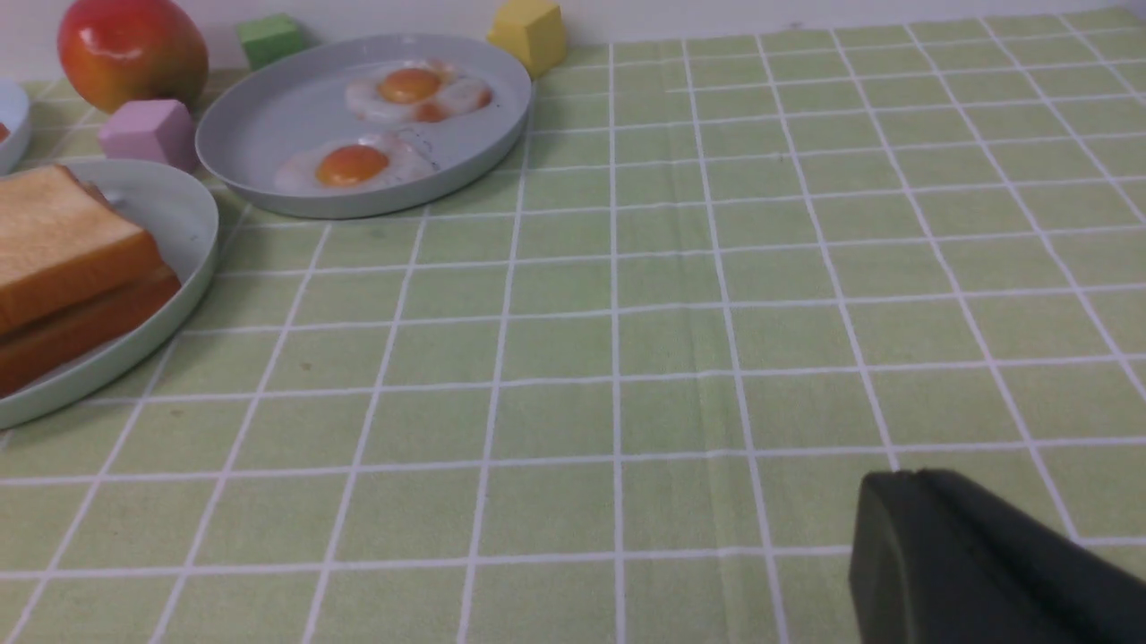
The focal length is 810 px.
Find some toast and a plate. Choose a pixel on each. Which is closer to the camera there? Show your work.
Toast: at (77, 251), depth ≈ 33.0 cm
Plate: at (280, 114), depth ≈ 49.5 cm
Compare the depths: 33.0 < 49.5
Closer to the camera: toast
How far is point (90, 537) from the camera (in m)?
0.283
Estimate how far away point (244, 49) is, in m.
0.504
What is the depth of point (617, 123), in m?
0.466
